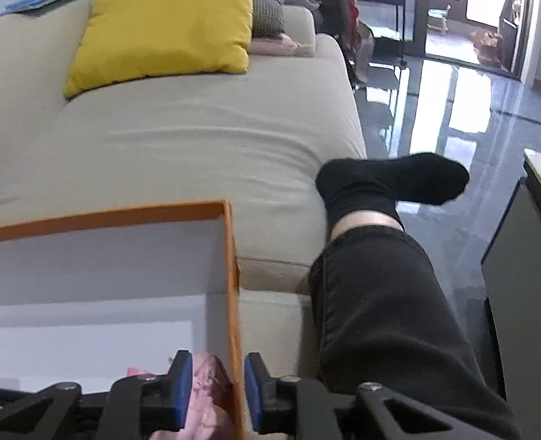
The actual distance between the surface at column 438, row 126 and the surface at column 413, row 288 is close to 133.2 cm.
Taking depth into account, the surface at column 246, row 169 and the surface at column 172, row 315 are 21.5 cm apart.
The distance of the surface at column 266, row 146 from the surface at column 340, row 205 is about 14.0 cm.
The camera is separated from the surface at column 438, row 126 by 135.8 cm.
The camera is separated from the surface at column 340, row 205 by 40.2 cm.
